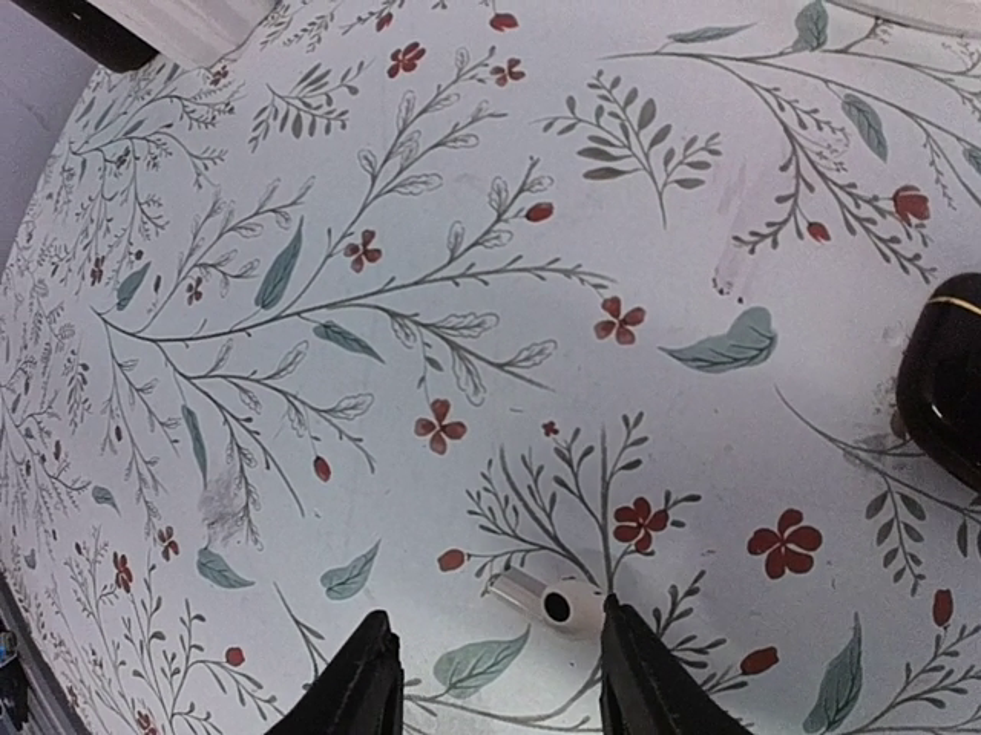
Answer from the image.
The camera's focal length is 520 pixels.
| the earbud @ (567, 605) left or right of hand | right |
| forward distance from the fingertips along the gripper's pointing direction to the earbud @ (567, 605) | 20 millimeters |
